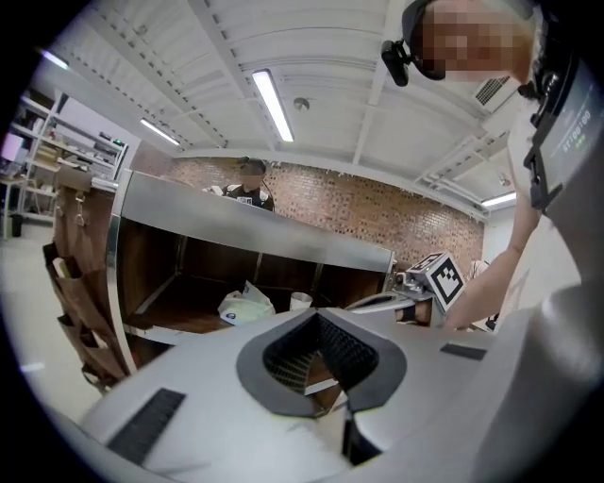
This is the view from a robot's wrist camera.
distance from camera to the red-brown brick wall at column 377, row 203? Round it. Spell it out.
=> two hundred twenty-seven centimetres
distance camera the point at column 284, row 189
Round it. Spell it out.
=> two hundred forty-nine centimetres
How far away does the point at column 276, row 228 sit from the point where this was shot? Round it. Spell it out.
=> twenty-six centimetres
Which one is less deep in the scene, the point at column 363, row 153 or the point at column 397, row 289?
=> the point at column 397, row 289
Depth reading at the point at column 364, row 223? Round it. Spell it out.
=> two hundred twenty-nine centimetres
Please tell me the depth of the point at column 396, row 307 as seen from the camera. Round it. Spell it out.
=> sixteen centimetres
